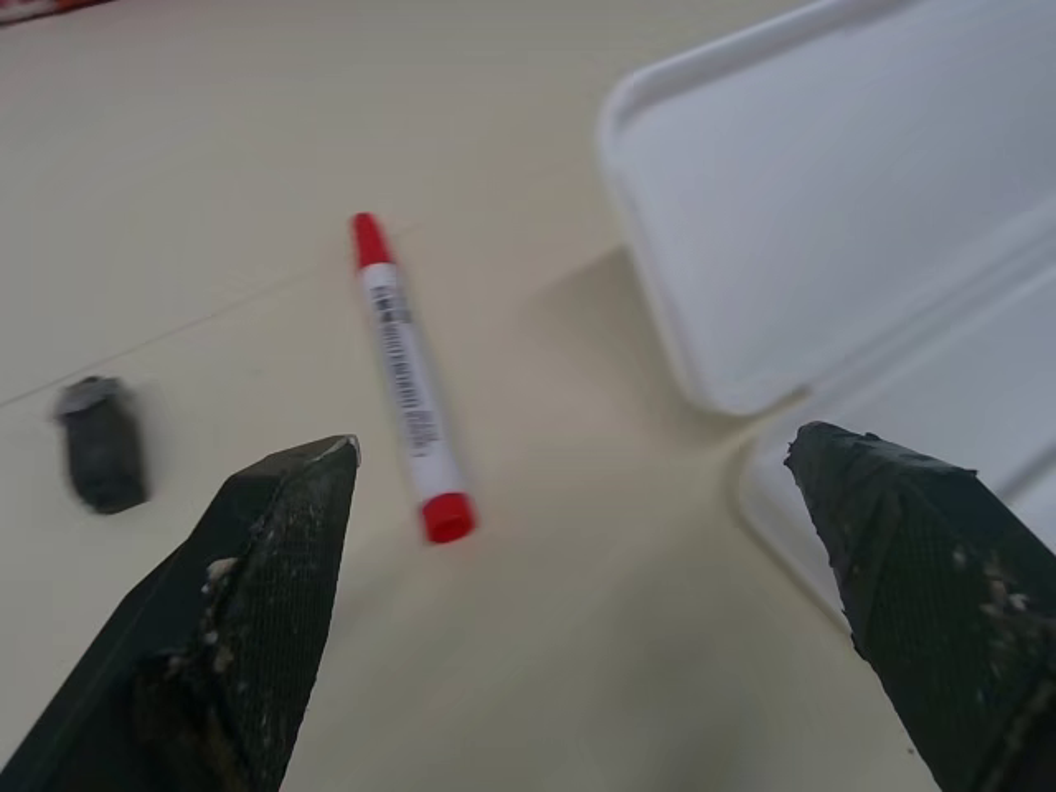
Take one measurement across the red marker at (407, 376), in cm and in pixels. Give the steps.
Real size ≈ 1.2 cm
Opposite edges: (388, 382), (428, 371)
Size in the image = √((428 - 388)² + (382 - 371)²) = 41 px
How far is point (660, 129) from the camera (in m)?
0.155
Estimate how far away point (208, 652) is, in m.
0.058
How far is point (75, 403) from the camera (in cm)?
18.5
